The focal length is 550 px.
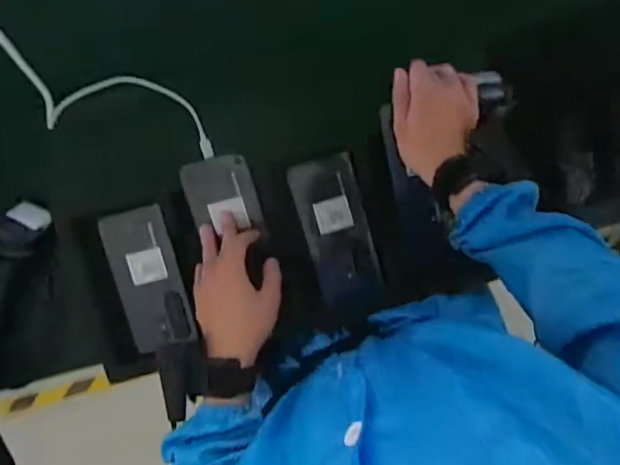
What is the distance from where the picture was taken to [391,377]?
17.22 inches

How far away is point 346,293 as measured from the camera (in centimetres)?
65.0

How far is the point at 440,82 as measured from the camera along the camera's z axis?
0.570 metres

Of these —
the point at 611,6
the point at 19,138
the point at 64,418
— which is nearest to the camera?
the point at 611,6

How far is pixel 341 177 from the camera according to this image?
64.4 cm

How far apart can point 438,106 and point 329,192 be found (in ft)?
0.537

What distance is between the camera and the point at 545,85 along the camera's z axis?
745 mm

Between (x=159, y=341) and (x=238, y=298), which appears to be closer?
(x=238, y=298)

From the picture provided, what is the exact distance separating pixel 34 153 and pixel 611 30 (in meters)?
0.797

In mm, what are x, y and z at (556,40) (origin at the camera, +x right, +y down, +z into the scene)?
(333, -259, 730)

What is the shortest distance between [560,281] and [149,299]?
17.80 inches

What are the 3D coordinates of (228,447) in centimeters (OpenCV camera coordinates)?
(-6.8, 18.0, 46.5)

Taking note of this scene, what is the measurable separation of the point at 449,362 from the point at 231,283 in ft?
0.749

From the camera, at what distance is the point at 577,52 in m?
0.722

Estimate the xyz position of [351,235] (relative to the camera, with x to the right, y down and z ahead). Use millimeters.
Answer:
(50, 4, 650)

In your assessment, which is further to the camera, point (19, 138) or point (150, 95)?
point (19, 138)

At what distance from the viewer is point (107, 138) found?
618mm

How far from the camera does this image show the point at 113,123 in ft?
2.008

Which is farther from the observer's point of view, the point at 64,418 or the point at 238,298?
the point at 64,418

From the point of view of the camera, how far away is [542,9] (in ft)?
2.405

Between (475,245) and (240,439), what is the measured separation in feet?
0.879

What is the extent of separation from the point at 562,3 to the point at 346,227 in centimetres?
42.1

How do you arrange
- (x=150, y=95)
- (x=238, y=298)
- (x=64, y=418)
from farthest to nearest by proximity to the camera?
(x=64, y=418)
(x=150, y=95)
(x=238, y=298)
